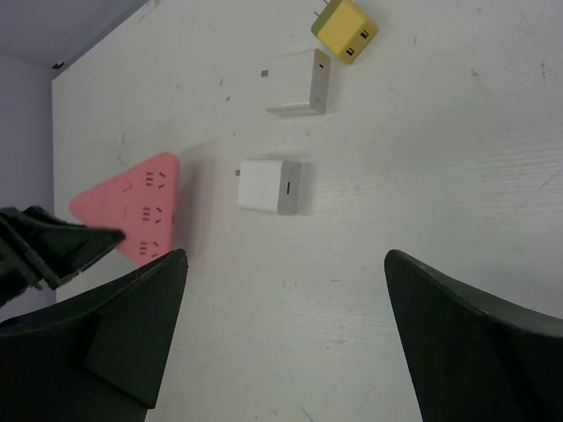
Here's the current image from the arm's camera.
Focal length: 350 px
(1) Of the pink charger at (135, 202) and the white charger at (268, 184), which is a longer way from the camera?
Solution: pink charger
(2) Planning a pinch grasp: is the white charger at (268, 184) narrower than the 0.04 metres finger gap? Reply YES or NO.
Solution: NO
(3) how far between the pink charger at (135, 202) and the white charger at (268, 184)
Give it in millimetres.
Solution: 170
